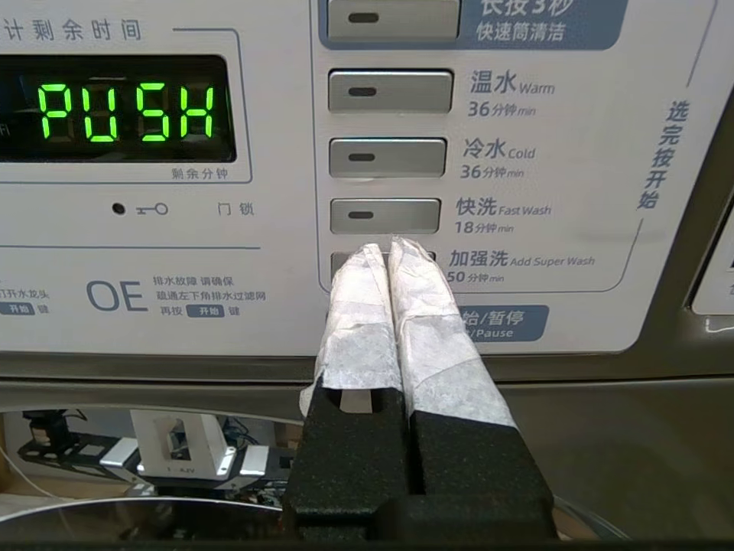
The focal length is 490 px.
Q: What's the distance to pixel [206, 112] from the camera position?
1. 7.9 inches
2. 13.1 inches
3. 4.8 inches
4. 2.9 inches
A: 3. 4.8 inches
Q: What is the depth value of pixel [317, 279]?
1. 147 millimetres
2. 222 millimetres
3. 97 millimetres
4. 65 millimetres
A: 1. 147 millimetres
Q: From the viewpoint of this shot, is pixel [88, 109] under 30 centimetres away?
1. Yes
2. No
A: 1. Yes
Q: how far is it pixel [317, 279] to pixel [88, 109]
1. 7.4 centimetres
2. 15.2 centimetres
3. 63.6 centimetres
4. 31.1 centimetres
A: 1. 7.4 centimetres
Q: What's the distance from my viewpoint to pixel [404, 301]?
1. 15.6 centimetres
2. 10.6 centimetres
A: 2. 10.6 centimetres
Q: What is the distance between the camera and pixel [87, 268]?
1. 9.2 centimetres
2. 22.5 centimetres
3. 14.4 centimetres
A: 3. 14.4 centimetres
